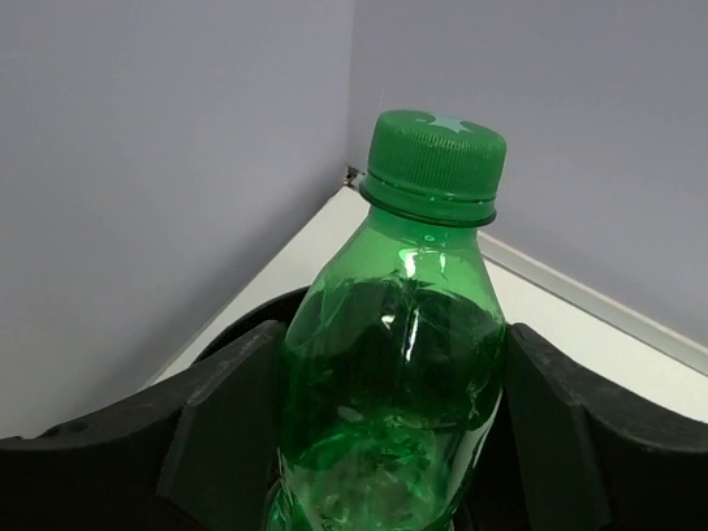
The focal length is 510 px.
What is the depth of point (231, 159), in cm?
46.0
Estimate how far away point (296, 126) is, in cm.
52.9
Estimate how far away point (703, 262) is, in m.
0.51
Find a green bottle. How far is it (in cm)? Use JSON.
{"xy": [391, 359], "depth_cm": 11.8}
